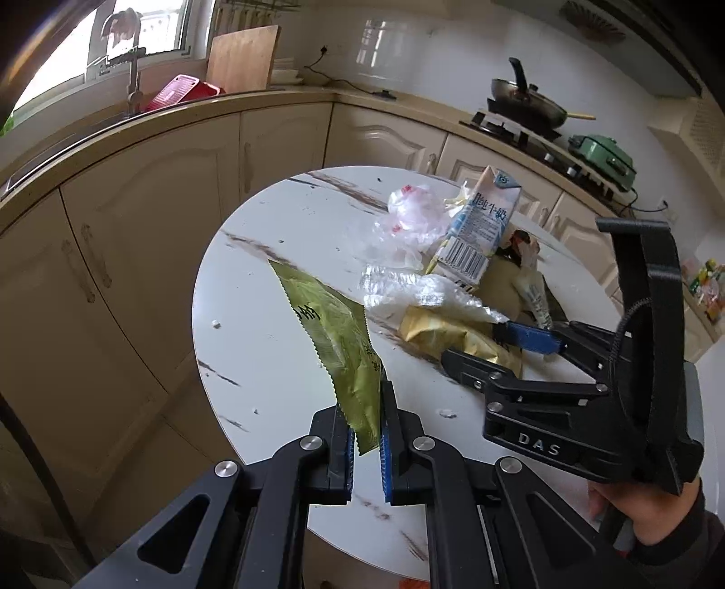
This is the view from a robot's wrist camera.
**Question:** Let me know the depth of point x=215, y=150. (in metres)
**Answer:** ~0.491 metres

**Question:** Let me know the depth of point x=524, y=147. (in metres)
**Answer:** ~0.862 metres

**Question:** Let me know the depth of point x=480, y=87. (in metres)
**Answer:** ~1.045 metres

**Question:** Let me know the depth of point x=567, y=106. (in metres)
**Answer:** ~0.881 metres

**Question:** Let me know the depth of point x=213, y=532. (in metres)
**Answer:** ~0.044 metres

